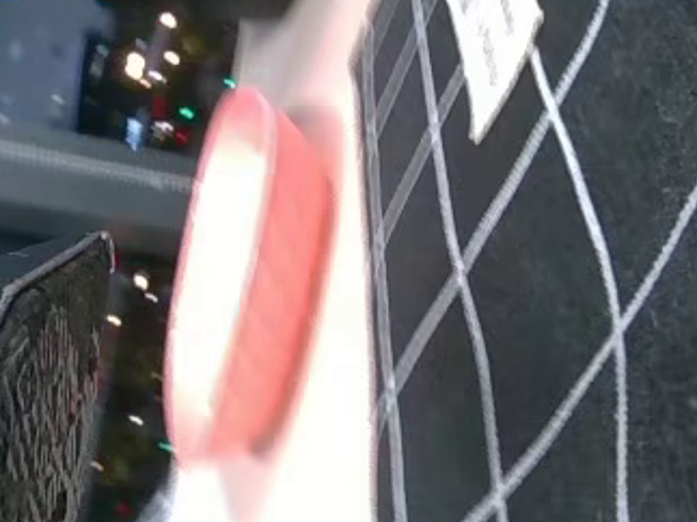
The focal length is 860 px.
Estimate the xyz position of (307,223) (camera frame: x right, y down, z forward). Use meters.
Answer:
(-0.015, -0.014, 0.307)

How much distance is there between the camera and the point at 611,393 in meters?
0.10

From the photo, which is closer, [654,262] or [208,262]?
[654,262]

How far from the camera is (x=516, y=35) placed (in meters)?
0.15

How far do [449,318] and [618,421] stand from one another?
0.07 metres

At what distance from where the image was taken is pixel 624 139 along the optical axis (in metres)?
0.11

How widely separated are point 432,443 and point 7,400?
0.11 meters

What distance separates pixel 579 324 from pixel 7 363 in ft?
0.24

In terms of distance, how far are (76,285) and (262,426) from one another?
0.840 feet

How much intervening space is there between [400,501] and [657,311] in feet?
0.34

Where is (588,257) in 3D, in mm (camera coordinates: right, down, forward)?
(31, 0, 114)

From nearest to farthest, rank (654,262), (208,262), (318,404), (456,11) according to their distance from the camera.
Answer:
1. (654,262)
2. (456,11)
3. (318,404)
4. (208,262)

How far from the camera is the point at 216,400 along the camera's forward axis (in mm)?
323

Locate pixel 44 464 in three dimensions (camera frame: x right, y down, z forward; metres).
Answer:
(-0.028, 0.019, 0.078)

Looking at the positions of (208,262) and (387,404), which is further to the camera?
(208,262)

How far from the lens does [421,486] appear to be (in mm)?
170

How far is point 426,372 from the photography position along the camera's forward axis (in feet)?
0.59

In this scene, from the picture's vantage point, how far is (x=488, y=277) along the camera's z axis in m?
0.15

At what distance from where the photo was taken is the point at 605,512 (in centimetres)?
9.7

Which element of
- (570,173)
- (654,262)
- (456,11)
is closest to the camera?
(654,262)

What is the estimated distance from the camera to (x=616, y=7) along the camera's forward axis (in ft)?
0.38
